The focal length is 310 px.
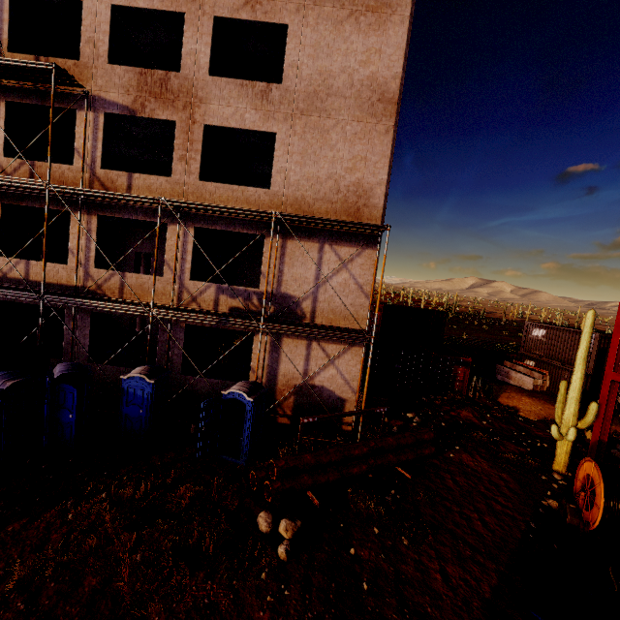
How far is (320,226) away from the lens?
12227mm

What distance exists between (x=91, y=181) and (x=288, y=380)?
37.3 ft

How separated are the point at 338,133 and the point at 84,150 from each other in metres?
10.0

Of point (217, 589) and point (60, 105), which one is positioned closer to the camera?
point (217, 589)

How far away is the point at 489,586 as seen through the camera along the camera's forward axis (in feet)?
22.1

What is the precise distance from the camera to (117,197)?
427 inches

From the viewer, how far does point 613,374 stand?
12.7 metres

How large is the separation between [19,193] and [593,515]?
72.1 feet

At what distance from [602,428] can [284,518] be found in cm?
1420

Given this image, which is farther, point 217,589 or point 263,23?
point 263,23

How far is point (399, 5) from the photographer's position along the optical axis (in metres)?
11.7

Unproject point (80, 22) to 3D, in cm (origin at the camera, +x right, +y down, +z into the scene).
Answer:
(-1019, -1277, 1378)

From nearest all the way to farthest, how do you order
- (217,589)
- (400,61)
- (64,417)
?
(217,589) → (64,417) → (400,61)

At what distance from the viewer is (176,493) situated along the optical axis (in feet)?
27.3

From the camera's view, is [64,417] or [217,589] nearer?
[217,589]

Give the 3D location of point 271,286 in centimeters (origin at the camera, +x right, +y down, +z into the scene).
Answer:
(-154, -95, 1245)

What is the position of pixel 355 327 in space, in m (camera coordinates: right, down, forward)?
(1.86, 0.74, 12.77)

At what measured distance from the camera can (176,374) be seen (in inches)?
516

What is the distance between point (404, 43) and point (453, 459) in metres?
16.0

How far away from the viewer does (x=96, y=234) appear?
12.7 m

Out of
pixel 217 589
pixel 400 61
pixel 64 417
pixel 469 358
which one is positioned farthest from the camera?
pixel 469 358

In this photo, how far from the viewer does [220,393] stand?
13.1 metres

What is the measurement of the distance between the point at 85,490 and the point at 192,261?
829cm
